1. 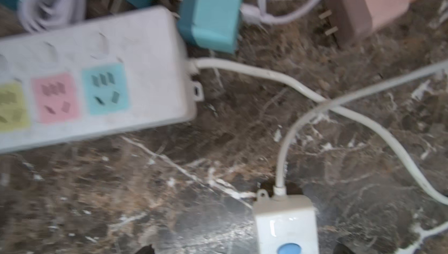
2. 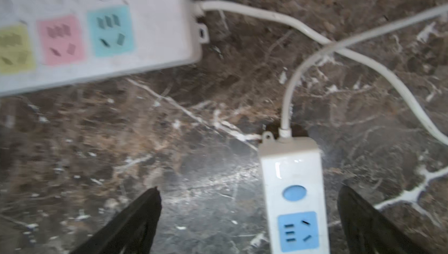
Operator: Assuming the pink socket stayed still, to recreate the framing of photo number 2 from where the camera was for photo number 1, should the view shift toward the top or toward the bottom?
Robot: toward the bottom
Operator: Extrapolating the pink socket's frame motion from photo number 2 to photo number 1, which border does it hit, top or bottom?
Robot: bottom
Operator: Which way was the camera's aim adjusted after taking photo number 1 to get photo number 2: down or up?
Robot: down
